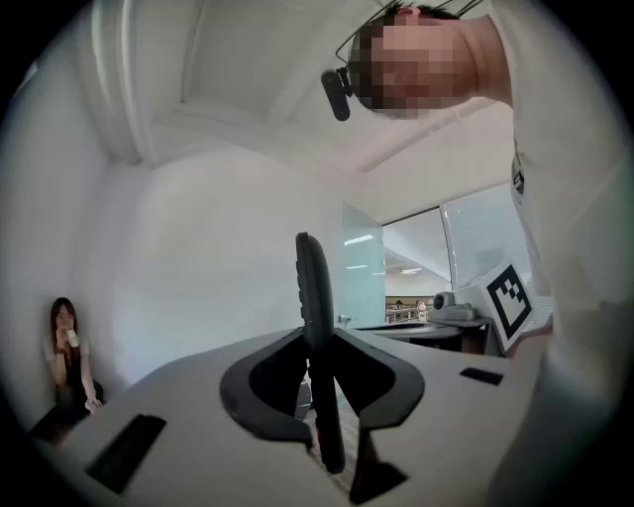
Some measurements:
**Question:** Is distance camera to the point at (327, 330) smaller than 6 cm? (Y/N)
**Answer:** N

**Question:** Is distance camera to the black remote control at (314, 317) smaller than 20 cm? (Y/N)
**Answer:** Y

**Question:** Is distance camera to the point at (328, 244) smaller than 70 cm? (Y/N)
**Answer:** N

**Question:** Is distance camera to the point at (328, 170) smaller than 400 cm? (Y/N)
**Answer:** Y

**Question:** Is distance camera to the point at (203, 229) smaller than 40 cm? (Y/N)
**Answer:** N

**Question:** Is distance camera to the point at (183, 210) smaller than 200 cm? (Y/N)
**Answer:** Y

